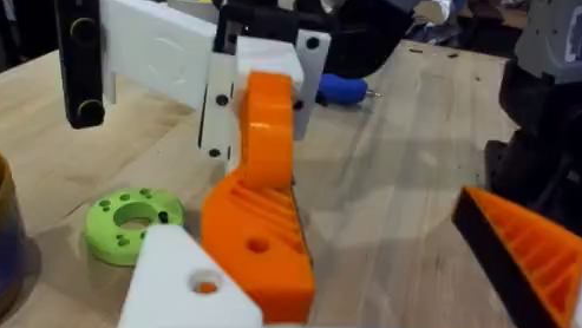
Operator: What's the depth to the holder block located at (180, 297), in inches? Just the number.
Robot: 5.3
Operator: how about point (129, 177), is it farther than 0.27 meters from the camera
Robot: Yep
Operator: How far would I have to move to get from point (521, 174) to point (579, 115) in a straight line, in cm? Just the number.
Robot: 8.1
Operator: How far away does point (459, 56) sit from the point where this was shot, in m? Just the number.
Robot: 0.876
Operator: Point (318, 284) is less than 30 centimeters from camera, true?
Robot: Nope
